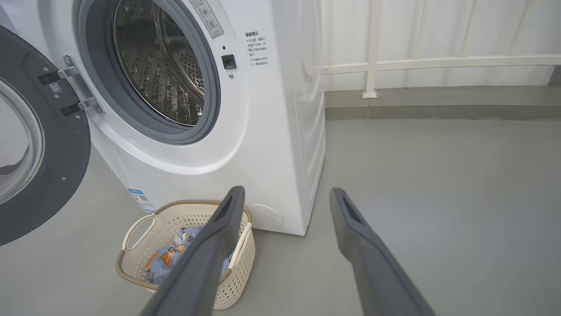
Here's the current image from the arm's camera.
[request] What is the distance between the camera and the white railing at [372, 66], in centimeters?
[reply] It's about 104.5 centimeters away.
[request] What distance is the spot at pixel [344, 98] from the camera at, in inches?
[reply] Looks like 45.8 inches.
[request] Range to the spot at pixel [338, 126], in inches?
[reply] 42.2 inches, roughly.
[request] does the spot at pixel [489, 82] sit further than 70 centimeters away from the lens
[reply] yes
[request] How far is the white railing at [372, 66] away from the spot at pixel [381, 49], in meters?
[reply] About 0.084 meters.
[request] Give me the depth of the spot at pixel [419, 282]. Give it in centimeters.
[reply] 44.8 centimeters, roughly.
